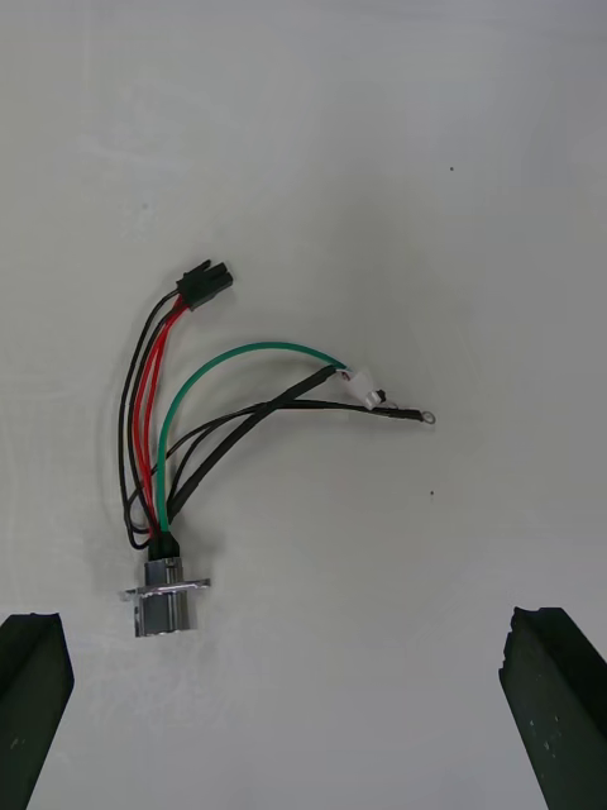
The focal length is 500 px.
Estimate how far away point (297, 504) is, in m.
0.240
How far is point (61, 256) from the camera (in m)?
0.228
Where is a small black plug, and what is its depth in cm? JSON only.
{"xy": [202, 282], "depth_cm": 23.1}
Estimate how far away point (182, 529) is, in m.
0.231
